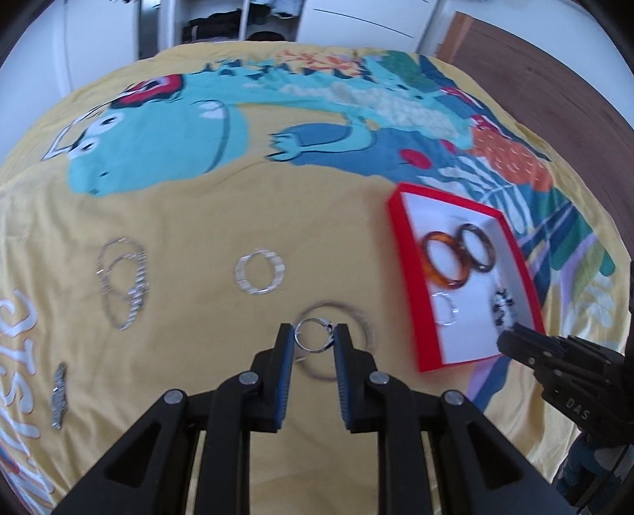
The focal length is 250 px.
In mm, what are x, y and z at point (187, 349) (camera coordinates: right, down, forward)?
(-104, 73, 170)

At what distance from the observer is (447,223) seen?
30.5cm

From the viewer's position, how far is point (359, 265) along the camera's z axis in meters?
0.241

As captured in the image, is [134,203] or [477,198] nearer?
[134,203]

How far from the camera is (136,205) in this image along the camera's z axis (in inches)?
8.53

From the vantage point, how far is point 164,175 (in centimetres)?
25.1

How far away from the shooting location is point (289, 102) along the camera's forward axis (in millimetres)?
388

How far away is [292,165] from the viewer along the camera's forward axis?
29.5 cm

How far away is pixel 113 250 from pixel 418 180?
0.386m

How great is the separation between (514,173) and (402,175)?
14.29 inches

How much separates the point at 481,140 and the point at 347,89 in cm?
36.9

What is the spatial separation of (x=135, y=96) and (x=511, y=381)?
84.4cm

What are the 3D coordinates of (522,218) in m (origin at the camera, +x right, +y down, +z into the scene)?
(0.406, -0.081, 0.364)

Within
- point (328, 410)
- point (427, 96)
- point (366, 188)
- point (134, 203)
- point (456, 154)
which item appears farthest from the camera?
point (427, 96)

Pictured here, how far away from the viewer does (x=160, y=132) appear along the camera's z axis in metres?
0.297

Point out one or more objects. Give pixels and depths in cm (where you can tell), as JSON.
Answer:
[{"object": "large thin silver hoop", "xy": [366, 324]}, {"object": "small silver bracelet", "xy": [447, 310]}, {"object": "red box", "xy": [418, 286], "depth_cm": 21.6}, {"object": "thin silver ring", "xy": [314, 336]}, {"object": "amber bangle", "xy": [445, 262]}, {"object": "yellow bedspread", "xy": [176, 219], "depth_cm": 22.1}]

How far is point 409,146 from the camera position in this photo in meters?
0.394
